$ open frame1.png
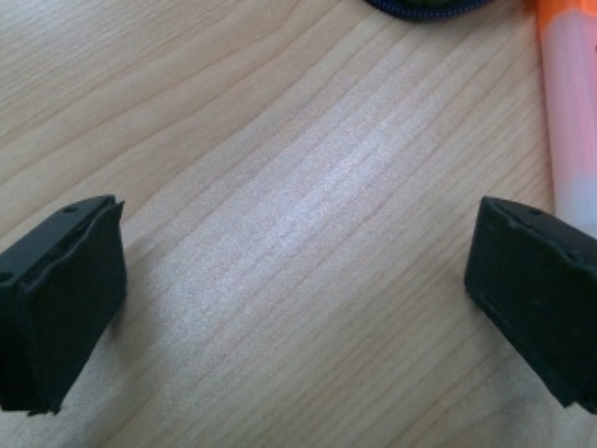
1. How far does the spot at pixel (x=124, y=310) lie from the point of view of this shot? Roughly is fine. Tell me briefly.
10 cm.
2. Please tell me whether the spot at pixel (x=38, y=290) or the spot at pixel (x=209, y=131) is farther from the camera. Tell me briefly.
The spot at pixel (x=209, y=131) is further.
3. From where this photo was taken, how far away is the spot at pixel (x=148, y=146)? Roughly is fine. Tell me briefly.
The spot at pixel (x=148, y=146) sits about 11 cm away.
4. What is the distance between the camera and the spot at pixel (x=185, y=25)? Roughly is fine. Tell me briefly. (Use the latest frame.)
13 cm.
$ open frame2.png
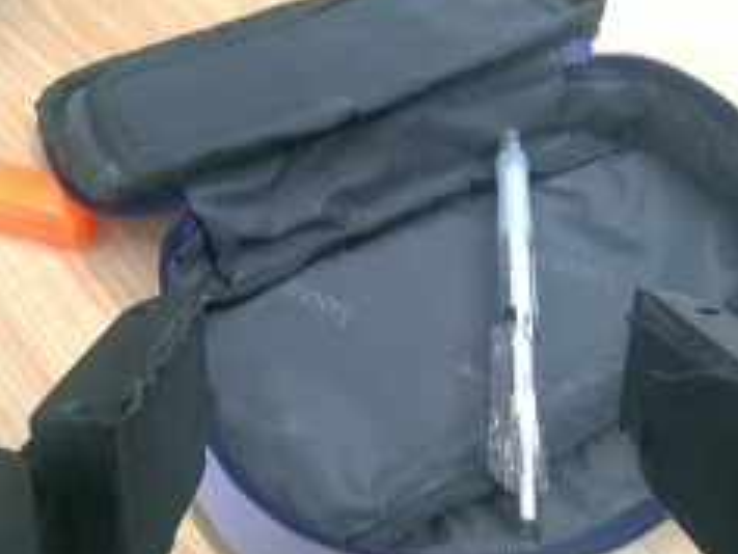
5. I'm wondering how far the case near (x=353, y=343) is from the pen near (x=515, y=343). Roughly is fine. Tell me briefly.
About 5 cm.
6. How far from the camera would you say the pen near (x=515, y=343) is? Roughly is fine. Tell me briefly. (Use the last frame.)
Estimated at 20 cm.
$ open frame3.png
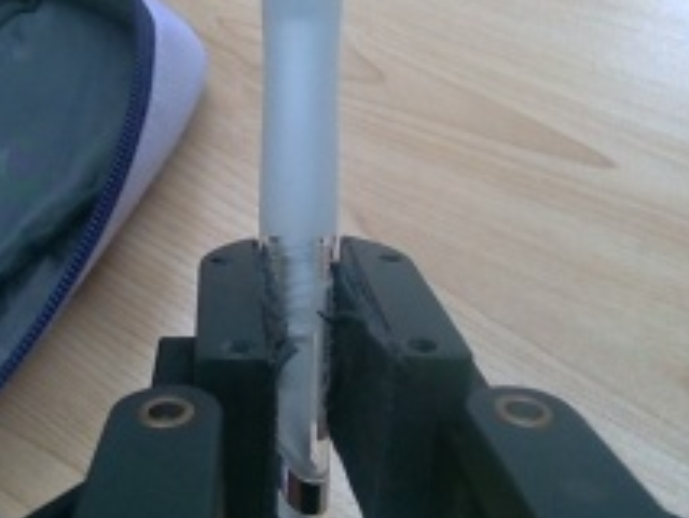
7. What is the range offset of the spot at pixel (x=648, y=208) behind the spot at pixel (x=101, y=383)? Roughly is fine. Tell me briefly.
The gap is 3 cm.
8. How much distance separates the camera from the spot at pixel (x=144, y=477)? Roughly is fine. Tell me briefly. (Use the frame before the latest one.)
About 7 cm from the camera.
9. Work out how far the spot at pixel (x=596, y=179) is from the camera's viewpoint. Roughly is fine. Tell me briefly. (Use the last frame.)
The camera is 21 cm from the spot at pixel (x=596, y=179).
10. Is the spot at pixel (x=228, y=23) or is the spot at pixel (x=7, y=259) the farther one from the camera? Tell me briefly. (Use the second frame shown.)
The spot at pixel (x=228, y=23) is further.
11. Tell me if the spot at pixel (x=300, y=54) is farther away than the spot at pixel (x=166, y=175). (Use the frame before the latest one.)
yes
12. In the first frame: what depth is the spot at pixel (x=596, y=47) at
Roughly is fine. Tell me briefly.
The camera is 12 cm from the spot at pixel (x=596, y=47).
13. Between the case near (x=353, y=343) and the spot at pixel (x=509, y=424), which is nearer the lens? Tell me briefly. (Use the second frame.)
Closer: the spot at pixel (x=509, y=424)
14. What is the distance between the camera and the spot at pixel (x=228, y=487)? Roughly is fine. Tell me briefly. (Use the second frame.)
I'd estimate 17 cm.
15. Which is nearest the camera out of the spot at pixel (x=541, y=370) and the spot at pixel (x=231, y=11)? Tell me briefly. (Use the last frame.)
Closer: the spot at pixel (x=541, y=370)
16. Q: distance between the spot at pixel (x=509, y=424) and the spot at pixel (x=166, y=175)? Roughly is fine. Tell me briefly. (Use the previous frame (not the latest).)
They're about 13 cm apart.
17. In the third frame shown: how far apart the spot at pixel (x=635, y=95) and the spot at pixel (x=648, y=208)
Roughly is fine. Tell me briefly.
Close to 4 cm.
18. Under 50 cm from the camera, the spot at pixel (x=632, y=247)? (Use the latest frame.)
yes
